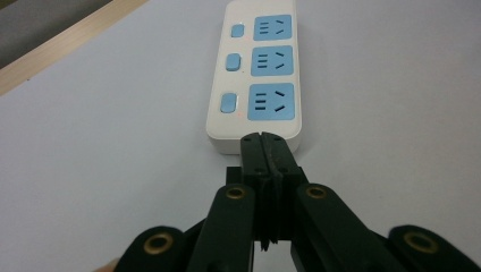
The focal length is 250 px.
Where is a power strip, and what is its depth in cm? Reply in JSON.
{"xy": [254, 105], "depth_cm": 18.7}
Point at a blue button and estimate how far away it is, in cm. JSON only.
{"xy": [229, 98], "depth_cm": 19.5}
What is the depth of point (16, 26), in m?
1.277
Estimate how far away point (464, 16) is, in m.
0.242
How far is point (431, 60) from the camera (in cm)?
22.0
